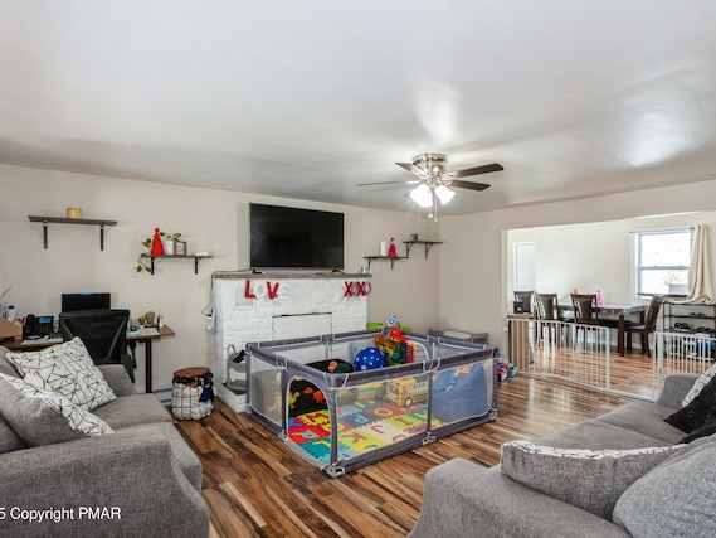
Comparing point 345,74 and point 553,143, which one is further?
point 553,143

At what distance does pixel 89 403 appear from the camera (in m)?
2.46

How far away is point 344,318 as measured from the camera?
5.15 m

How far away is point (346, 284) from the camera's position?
516 centimetres

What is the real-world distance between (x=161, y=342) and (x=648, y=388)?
18.2ft

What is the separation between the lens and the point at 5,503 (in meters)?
1.33

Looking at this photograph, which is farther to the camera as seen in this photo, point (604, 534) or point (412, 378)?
point (412, 378)

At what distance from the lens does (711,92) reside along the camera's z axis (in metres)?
2.04

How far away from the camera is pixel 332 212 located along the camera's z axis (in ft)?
17.4

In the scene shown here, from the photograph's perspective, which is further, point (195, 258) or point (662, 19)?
point (195, 258)

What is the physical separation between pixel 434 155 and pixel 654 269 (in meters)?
6.05

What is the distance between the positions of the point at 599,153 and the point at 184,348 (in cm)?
428

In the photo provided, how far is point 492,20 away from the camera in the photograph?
1477 millimetres

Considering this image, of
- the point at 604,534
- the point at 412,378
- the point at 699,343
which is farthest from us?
the point at 699,343

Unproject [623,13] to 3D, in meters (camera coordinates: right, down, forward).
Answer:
(0.93, -0.89, 1.42)

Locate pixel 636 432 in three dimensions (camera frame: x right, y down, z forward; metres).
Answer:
(1.60, 0.94, 2.34)

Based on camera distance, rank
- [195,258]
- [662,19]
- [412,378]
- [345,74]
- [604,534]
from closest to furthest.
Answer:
[604,534] → [662,19] → [345,74] → [412,378] → [195,258]

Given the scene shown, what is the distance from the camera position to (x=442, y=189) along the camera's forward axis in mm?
3210

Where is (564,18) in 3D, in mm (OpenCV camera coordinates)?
(739, -896, 1460)

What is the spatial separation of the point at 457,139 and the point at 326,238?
108 inches

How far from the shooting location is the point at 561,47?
164cm

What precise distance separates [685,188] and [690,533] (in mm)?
4327

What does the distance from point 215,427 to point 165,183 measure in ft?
8.20
